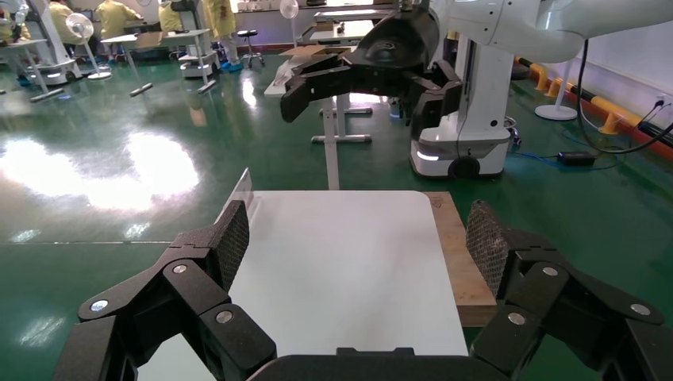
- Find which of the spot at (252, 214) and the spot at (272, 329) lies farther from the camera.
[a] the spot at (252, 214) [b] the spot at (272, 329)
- [a] the spot at (252, 214)
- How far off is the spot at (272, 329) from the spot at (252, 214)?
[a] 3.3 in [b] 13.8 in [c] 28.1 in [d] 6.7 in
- [b] 13.8 in
